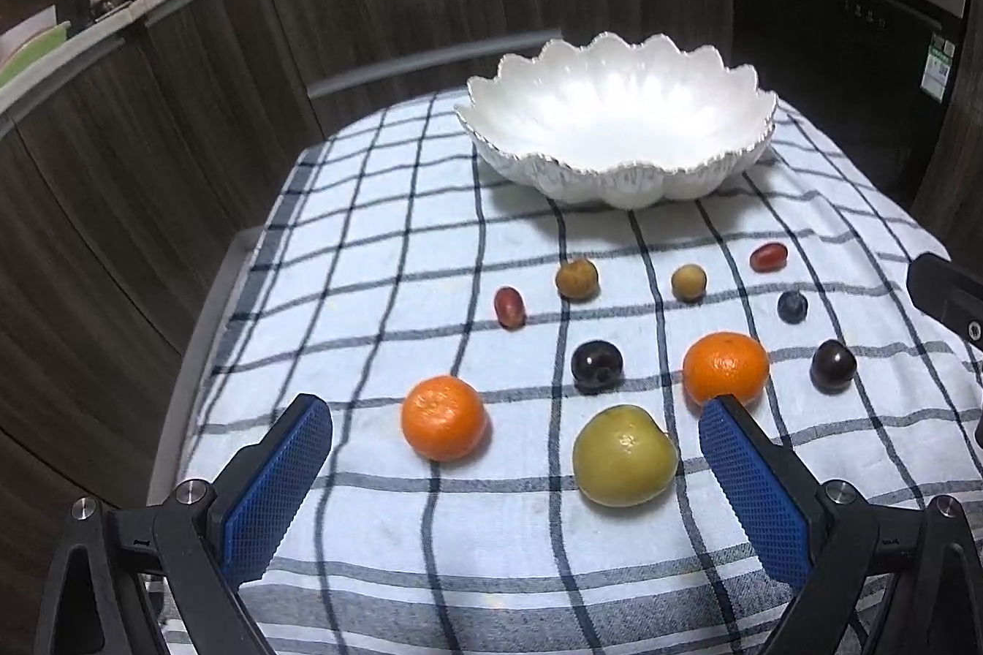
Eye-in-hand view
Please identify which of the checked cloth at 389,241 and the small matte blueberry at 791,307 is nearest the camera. The small matte blueberry, by the look of it.
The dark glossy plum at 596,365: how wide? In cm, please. Around 2.8 centimetres across.
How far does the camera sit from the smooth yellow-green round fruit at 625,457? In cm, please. Somewhere near 17.0 centimetres.
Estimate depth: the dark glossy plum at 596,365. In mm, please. That's 232 millimetres.
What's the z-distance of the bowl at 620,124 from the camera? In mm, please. About 437 millimetres.
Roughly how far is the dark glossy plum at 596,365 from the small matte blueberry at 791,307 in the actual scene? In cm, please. I get 13.4 centimetres.
